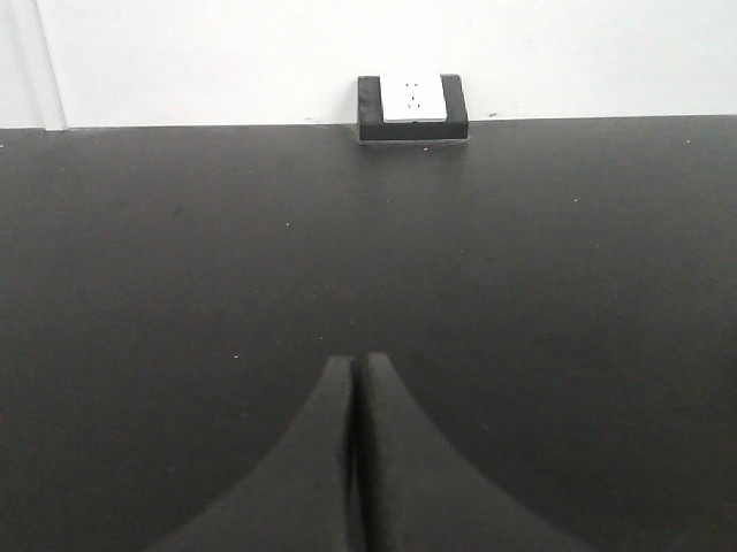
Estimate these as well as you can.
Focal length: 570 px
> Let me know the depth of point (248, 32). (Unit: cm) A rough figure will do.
approx. 79 cm
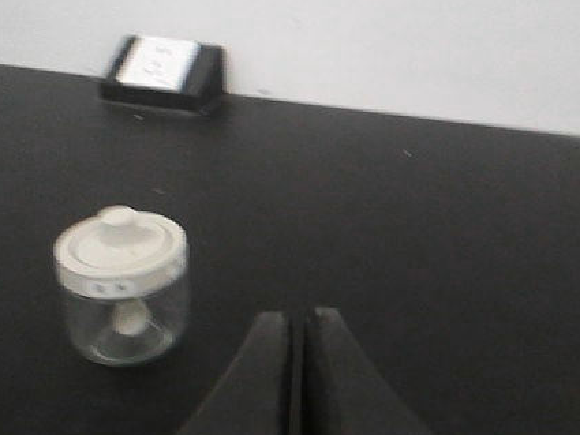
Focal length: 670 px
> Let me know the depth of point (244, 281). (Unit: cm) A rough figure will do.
approx. 55 cm
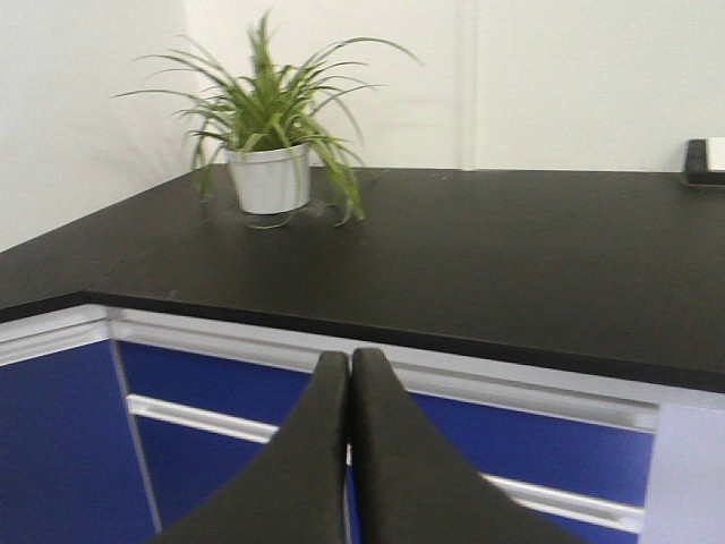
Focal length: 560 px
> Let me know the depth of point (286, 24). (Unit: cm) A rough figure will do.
approx. 135 cm
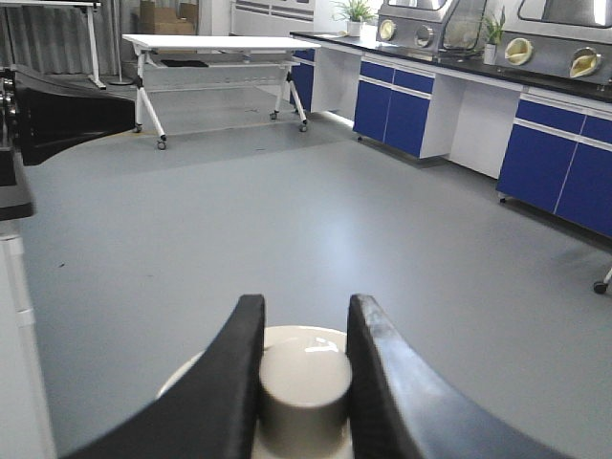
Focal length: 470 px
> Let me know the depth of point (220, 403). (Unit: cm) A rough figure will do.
approx. 8 cm
